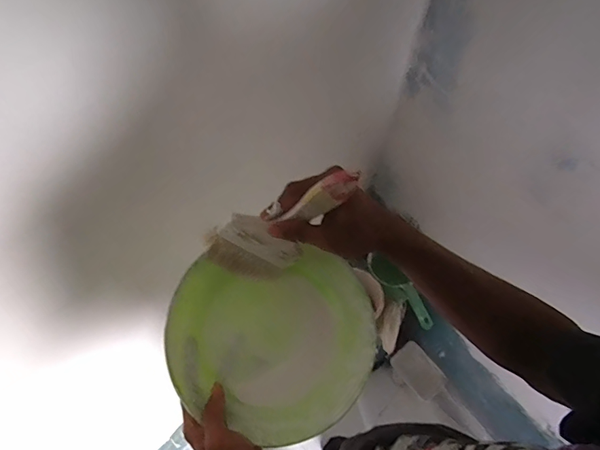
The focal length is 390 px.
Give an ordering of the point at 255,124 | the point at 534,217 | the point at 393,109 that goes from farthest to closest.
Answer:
the point at 255,124
the point at 393,109
the point at 534,217

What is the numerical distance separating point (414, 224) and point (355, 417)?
2.355 feet

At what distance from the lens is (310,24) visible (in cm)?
87.8

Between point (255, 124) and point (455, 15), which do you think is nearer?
point (455, 15)

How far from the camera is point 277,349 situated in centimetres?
42.7

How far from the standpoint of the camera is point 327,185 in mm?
339

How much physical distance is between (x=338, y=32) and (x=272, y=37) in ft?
0.551

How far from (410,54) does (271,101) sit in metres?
0.369

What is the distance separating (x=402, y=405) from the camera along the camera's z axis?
4.457 feet

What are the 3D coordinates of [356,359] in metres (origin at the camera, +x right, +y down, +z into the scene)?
(0.058, 0.141, 0.408)

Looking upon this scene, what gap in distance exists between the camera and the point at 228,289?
433mm

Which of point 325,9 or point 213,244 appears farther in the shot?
point 325,9

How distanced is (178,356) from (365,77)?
0.726 metres

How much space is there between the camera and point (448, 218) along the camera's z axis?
996mm

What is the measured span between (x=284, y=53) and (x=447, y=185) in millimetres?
500

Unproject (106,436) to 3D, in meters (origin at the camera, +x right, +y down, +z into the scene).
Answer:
(-0.448, 0.490, 0.879)

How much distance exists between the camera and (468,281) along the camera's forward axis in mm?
395

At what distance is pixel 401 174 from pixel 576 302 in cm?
47.2

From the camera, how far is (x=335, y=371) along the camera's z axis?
0.409 metres

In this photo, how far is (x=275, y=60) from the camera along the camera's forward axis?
0.958 metres

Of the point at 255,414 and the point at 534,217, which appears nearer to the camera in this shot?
the point at 255,414

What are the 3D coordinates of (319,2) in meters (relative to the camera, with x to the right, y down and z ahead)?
(0.041, -0.488, 0.855)

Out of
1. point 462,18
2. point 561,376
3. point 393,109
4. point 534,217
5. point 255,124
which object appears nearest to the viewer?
point 561,376
